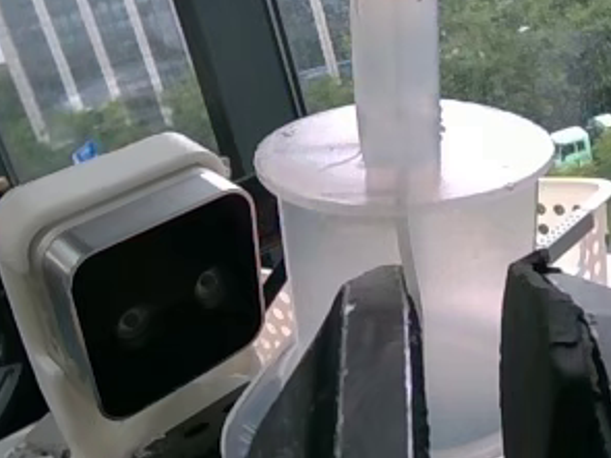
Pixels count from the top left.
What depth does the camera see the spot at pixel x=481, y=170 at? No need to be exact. Its depth is about 103 millimetres.
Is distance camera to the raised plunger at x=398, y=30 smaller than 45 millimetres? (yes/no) No.
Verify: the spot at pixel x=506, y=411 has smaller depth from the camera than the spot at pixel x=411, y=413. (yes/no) No.
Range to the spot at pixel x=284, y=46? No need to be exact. Maybe 1500 millimetres.
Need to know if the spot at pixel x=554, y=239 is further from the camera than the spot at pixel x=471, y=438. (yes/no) Yes.
